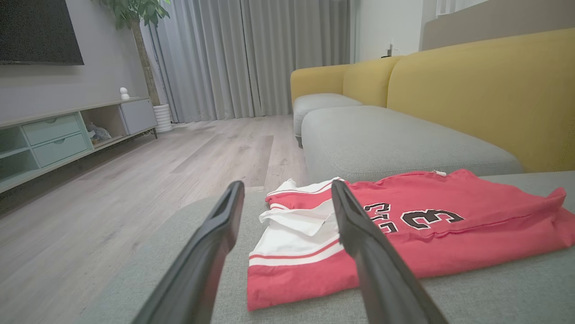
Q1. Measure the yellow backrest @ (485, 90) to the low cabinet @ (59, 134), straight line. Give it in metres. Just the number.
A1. 2.42

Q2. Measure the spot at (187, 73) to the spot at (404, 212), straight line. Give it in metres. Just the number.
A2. 3.83

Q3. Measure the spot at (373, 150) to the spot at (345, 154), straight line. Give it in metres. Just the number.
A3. 0.08

